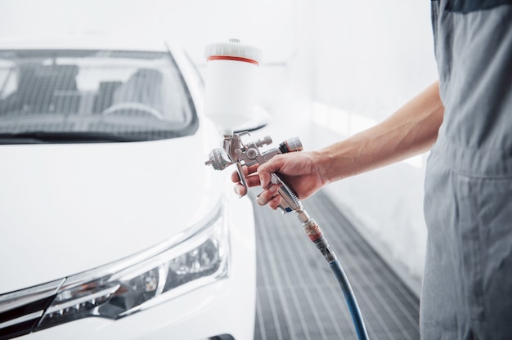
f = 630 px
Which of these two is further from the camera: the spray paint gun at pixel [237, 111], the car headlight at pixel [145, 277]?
The car headlight, it's more distant.

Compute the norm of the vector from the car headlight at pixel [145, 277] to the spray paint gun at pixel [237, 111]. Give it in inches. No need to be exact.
roughly 17 in

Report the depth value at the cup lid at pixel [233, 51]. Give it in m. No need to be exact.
The cup lid at pixel [233, 51] sits about 1.08 m away.

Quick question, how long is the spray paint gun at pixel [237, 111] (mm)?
About 324 mm, I think.

